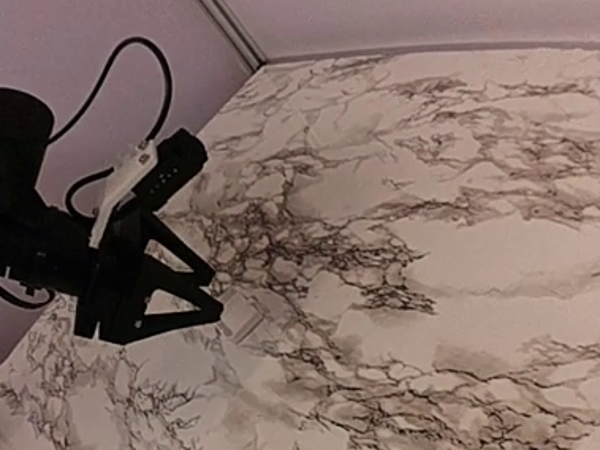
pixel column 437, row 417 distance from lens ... 32 cm
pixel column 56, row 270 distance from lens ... 34 cm
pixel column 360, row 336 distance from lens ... 40 cm
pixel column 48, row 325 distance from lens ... 68 cm
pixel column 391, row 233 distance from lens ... 45 cm
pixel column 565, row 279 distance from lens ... 33 cm
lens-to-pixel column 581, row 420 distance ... 26 cm
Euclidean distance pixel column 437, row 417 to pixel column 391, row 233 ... 18 cm
